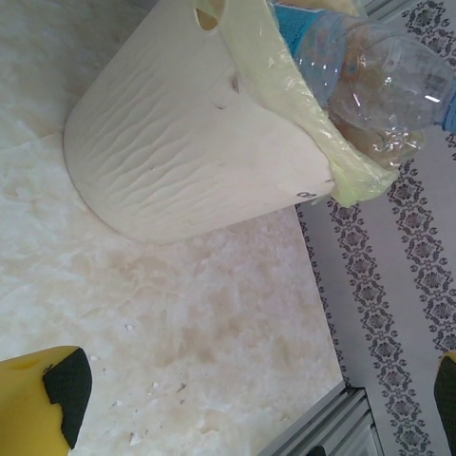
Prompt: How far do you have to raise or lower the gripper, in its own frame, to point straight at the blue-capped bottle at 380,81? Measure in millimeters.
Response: 54 up

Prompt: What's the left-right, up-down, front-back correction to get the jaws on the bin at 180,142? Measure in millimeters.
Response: 68 left / 2 up / 238 forward

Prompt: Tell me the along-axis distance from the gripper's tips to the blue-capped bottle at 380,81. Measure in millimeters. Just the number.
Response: 190

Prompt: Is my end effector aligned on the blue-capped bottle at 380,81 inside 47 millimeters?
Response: no

